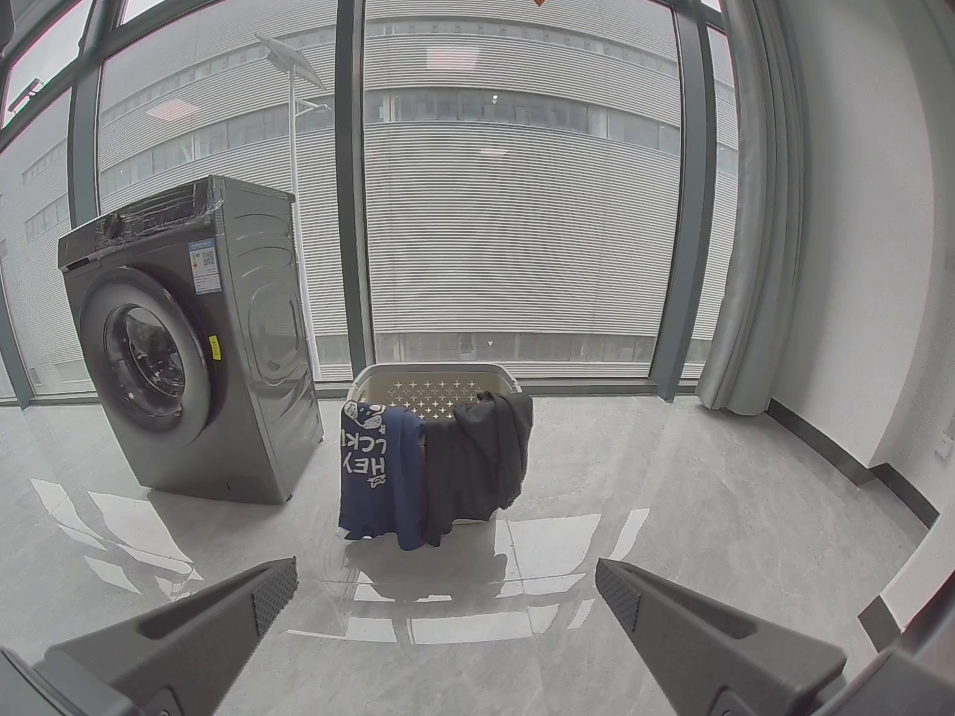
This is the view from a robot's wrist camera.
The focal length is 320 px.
Give me the direct distance from the blue garment at [381, 438] to the basket at [426, 389].

28.8 cm

Planning a pinch grasp: is the blue garment narrower than the 40 cm finger gap?

yep

Distance of the basket from the lens?

88.8 cm

